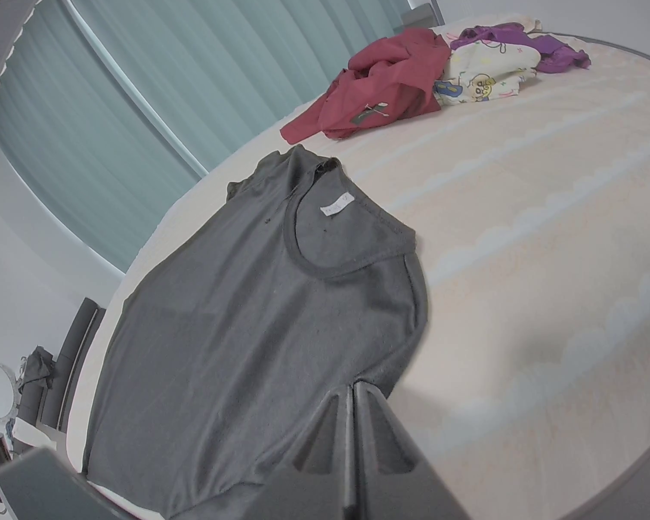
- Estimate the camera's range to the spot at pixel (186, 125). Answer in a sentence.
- The distance from the camera to the spot at pixel (186, 125) comes out to 129 centimeters.
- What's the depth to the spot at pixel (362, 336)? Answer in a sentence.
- The depth of the spot at pixel (362, 336) is 11 centimeters.
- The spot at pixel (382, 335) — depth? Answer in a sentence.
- Seen from the camera, the spot at pixel (382, 335) lies at a depth of 11 centimeters.
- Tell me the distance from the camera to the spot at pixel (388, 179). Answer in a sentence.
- Relative to the camera, the spot at pixel (388, 179) sits at a depth of 20 centimeters.
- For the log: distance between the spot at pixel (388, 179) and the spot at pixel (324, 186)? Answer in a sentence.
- In the real scene, the spot at pixel (388, 179) and the spot at pixel (324, 186) are separated by 7 centimeters, point to point.
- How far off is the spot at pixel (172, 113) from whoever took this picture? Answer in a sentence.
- The distance between the lens and the spot at pixel (172, 113) is 121 centimeters.
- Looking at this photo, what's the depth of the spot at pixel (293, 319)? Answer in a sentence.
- Looking through the camera, the spot at pixel (293, 319) is about 15 centimeters away.
